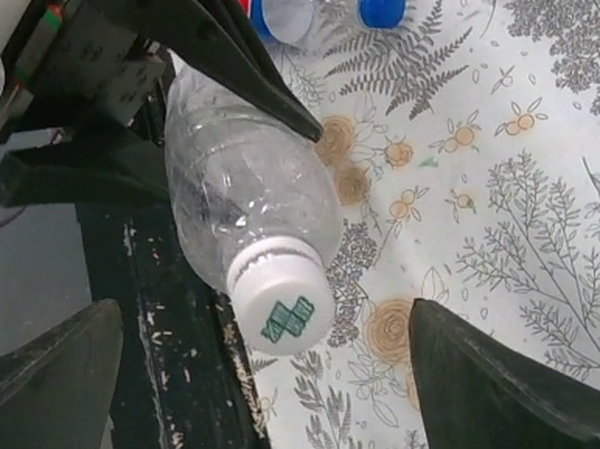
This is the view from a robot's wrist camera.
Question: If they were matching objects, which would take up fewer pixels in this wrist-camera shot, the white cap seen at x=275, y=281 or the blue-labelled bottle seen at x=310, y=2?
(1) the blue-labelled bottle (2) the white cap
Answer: (1) the blue-labelled bottle

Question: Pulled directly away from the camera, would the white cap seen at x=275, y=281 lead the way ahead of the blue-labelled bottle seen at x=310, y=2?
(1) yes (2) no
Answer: (2) no

